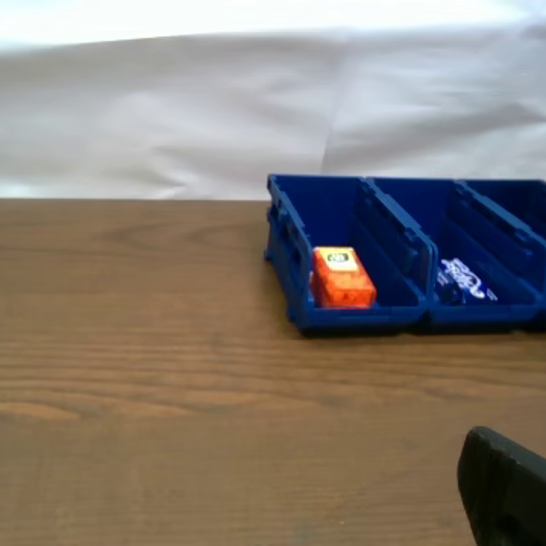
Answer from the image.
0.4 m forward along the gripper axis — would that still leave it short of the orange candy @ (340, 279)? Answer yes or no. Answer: no
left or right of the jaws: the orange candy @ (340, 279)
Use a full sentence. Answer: Relative to the end effector, the orange candy @ (340, 279) falls on the right.
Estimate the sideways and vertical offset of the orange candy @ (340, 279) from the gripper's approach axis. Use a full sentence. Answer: The gripper should go 0.084 m to the right and 0.106 m down.
